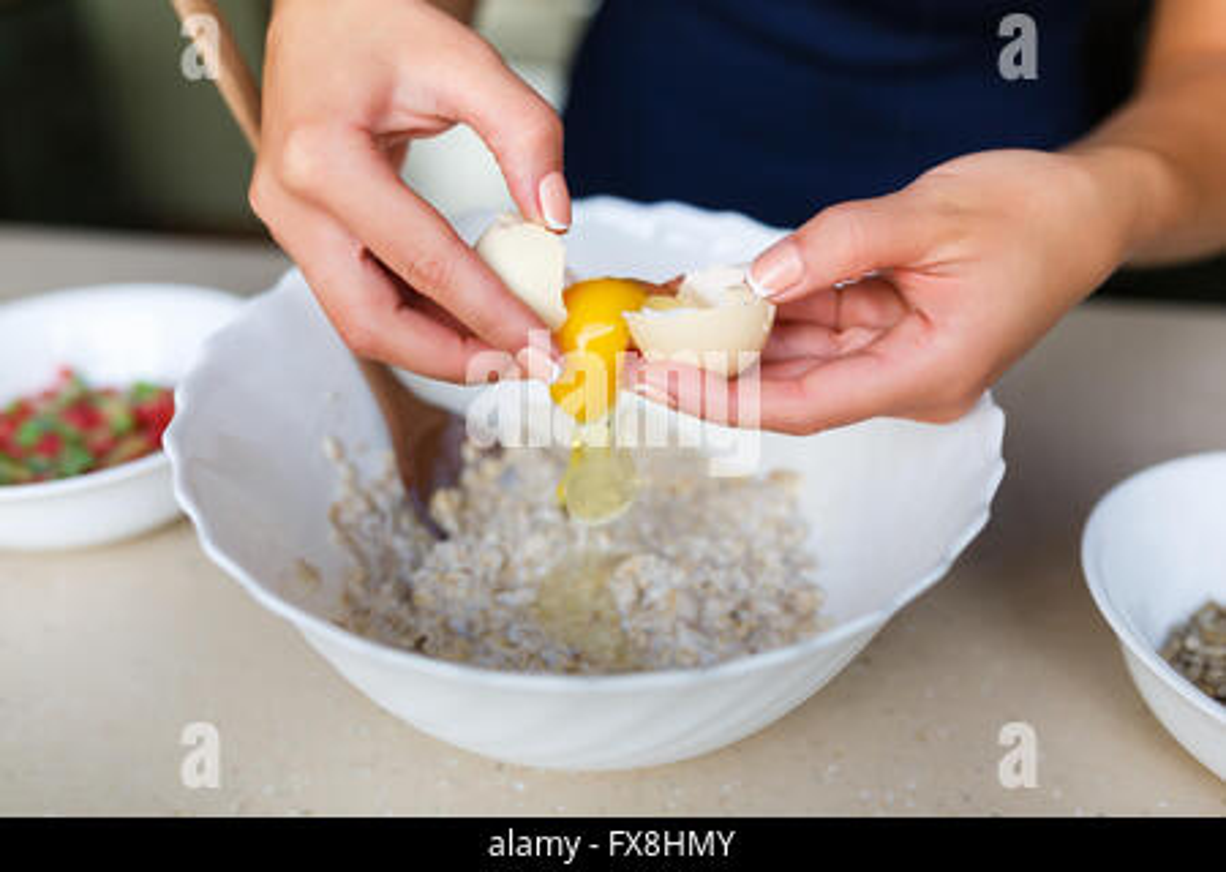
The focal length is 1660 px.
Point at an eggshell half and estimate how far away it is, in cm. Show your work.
Location: (706, 322)
Endpoints: (630, 333), (772, 314)
Size in the image = sqrt((772 - 630)^2 + (333 - 314)^2) = 143 px
Physical size ≈ 3.9 cm
Distance from the camera = focal length * physical size / size in the image = 1660 * 3.9 / 143 = 45.3 cm
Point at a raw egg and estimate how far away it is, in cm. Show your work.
Location: (614, 331)
Endpoints: (540, 227), (633, 497)
Size in the image = sqrt((633 - 540)^2 + (497 - 227)^2) = 286 px
Physical size ≈ 8.1 cm
Distance from the camera = focal length * physical size / size in the image = 1660 * 8.1 / 286 = 47.0 cm
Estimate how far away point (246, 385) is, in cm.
51.2
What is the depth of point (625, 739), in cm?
41.9
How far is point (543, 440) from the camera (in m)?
0.597
